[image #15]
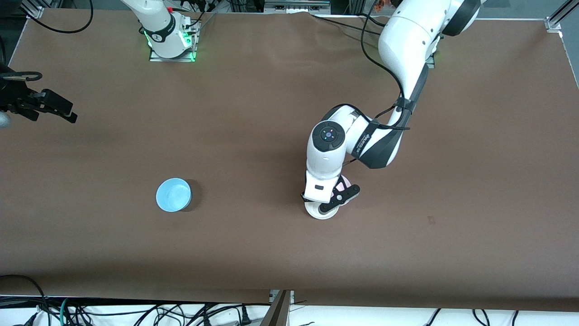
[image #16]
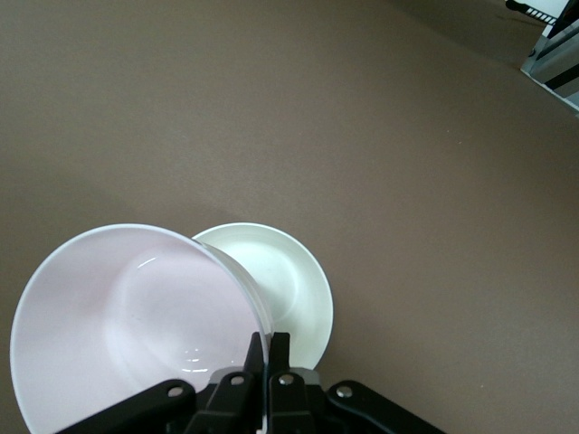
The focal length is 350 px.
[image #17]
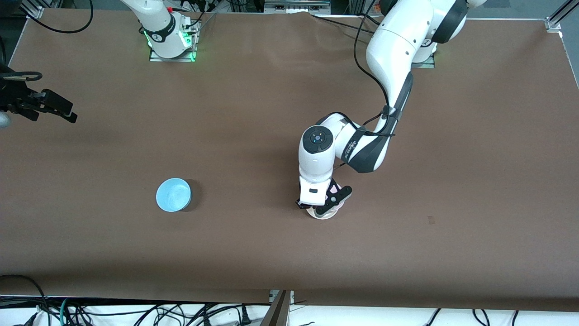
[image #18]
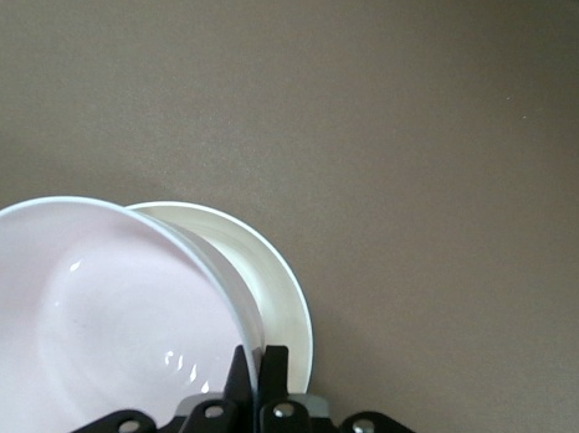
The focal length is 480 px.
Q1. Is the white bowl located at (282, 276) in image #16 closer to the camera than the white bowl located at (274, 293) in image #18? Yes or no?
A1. no

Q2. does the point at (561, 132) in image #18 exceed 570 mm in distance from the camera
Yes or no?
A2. no

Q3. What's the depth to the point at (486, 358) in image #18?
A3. around 257 mm

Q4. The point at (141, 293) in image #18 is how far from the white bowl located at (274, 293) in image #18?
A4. around 66 mm

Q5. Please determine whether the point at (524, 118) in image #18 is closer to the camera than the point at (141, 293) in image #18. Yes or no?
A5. no

